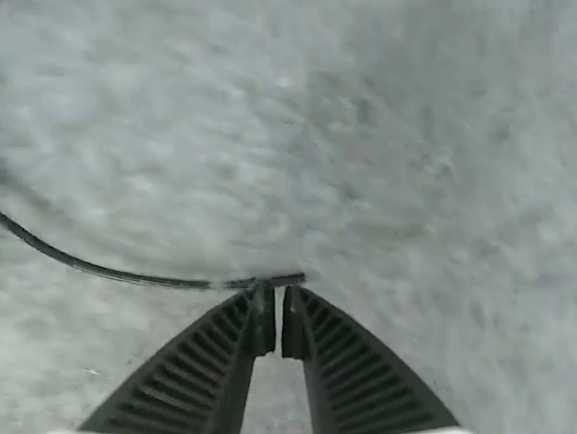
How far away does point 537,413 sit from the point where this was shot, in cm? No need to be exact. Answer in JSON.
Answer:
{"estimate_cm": 20}
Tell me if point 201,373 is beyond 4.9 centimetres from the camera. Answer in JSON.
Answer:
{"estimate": true}
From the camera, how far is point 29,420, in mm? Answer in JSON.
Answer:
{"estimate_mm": 206}
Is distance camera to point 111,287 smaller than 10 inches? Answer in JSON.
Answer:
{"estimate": true}
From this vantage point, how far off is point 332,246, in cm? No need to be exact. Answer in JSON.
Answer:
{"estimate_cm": 19}
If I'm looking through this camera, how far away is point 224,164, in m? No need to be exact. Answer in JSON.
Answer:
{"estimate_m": 0.19}
